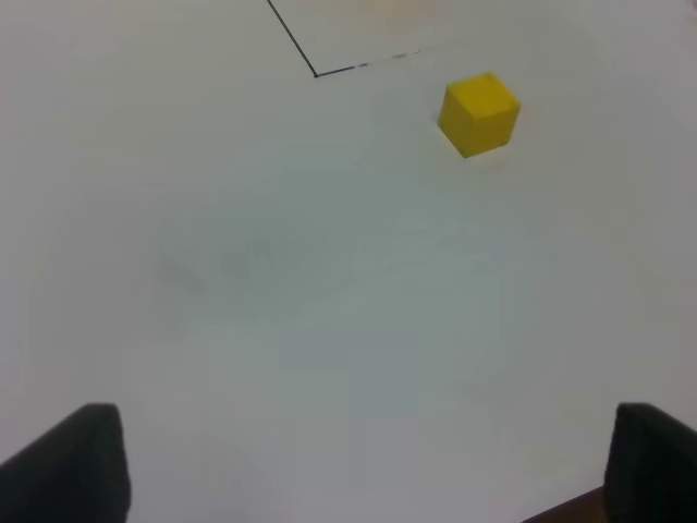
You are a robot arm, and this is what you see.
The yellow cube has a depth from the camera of 0.463 metres.
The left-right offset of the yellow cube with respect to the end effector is 0.087 metres to the right.
